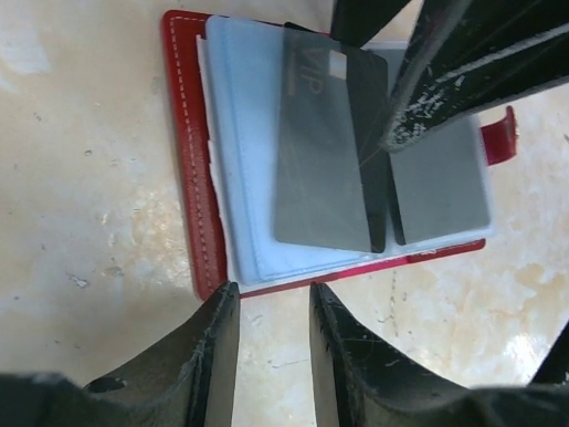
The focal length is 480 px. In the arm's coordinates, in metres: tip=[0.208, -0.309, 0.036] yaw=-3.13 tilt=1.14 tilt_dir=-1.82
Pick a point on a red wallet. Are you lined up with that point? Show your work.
Red wallet: at (181, 22)
Going straight down, the gripper lands at: (236, 299)
Gap right in the image ≈ -0.029 m
Gap up in the image ≈ 0.095 m
Image right, in the arm's axes = (cos(yaw), sin(yaw)) = (cos(-3.13), sin(-3.13)) = (-1.000, -0.012)
Image up, in the arm's axes = (-sin(yaw), cos(yaw)) = (0.012, -1.000)
Move = gap right × image right + gap up × image up = -0.029 × (-1.000, -0.012) + 0.095 × (0.012, -1.000) = (0.030, -0.095) m
Goal = tip + move = (0.208, -0.309) + (0.030, -0.095) = (0.238, -0.404) m
Length of the move = √(0.030² + (-0.095)²) = 0.100 m
Lined up (within 0.02 m)? 0.100 ≥ 0.02, so no
